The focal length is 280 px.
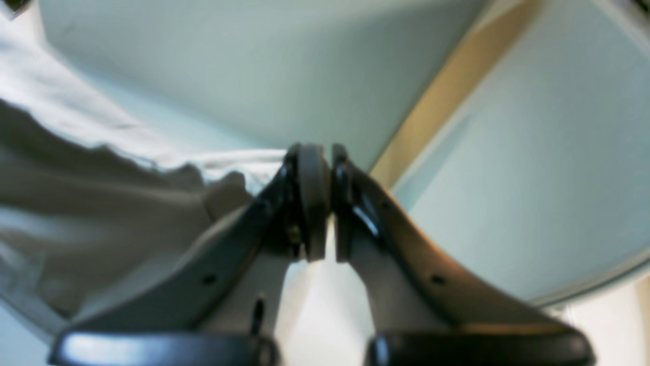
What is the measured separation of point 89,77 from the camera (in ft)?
1.956

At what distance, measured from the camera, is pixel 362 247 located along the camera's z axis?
0.284 feet

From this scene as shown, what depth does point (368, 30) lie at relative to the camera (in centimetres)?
40.8

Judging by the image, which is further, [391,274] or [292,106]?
[292,106]

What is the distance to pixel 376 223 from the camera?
0.076 metres

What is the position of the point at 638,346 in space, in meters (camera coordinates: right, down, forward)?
(0.778, 0.406, 0.670)

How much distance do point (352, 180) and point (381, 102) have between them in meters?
0.427

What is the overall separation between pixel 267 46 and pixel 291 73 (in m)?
0.057

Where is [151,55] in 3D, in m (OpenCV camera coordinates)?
(-0.334, -0.245, 0.531)

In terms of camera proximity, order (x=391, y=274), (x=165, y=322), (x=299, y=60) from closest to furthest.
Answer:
1. (x=165, y=322)
2. (x=391, y=274)
3. (x=299, y=60)

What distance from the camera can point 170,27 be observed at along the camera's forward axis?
1.579 feet

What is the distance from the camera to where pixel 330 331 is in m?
0.459

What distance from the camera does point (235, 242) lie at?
7.0 cm

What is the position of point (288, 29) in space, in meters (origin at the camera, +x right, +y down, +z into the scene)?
(-0.059, -0.241, 0.436)

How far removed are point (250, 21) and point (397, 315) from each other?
493 mm

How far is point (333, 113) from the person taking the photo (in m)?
0.528

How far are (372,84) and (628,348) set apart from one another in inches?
35.04

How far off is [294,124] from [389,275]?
0.524 m

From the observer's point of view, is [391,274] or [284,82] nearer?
[391,274]

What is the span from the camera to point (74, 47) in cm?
56.0

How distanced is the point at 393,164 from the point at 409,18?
328 millimetres

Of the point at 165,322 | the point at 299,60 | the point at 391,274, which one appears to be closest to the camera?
the point at 165,322

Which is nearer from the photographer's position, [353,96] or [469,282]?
[469,282]
